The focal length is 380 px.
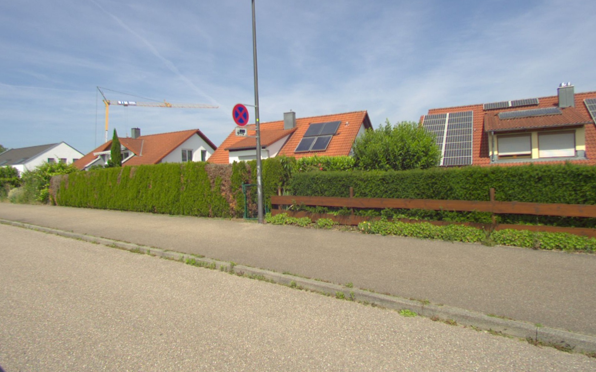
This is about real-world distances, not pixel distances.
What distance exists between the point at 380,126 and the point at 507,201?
496 cm

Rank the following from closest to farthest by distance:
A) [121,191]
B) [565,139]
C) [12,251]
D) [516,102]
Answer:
[12,251] < [121,191] < [565,139] < [516,102]

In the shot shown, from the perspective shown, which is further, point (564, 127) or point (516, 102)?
point (516, 102)

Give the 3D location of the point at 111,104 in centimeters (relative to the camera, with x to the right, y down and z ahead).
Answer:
(-3281, -1395, 6471)

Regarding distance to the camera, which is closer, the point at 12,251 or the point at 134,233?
the point at 12,251

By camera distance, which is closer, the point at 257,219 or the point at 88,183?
the point at 257,219

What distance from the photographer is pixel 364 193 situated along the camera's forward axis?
8684 millimetres

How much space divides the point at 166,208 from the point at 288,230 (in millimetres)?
6124

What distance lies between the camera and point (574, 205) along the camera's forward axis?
621 cm

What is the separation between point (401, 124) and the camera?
977 centimetres

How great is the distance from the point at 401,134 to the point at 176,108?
6804cm

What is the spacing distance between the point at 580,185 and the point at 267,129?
26.8 m

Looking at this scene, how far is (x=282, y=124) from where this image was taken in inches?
1242

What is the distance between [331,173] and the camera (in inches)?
371

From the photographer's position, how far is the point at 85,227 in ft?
36.3

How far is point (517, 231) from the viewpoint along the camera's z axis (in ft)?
21.9

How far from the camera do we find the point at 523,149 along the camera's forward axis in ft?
63.7

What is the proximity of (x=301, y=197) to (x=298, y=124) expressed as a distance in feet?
70.7

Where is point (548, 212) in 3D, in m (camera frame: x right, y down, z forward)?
(4.16, 0.42, 6.46)

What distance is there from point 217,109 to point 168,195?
6635cm

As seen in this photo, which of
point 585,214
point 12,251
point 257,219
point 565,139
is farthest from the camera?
point 565,139

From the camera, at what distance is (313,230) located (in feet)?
28.7

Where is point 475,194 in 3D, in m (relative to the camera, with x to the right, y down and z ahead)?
(3.33, 0.15, 7.22)
